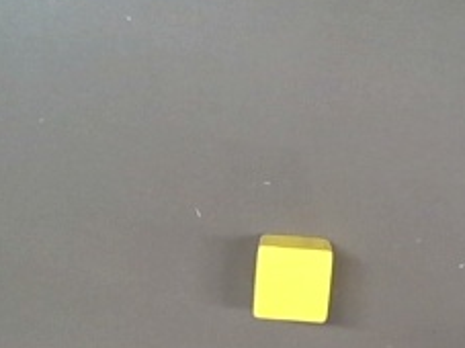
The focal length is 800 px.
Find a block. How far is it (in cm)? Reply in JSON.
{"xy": [293, 265], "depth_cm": 52.3}
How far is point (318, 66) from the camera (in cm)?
54.7
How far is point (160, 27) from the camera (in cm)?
54.6
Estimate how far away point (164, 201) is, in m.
0.568
